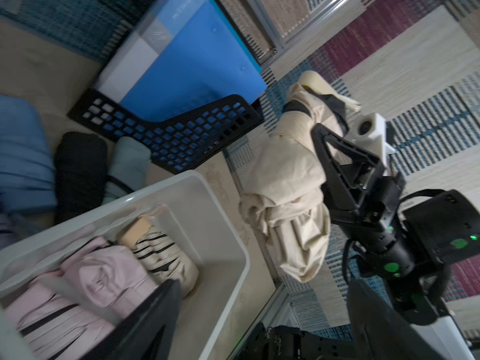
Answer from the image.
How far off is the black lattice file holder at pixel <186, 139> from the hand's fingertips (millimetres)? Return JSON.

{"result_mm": 421}

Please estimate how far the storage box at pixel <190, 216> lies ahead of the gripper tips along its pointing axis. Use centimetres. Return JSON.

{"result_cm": 26.0}

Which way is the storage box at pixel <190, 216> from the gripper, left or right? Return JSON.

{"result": "left"}

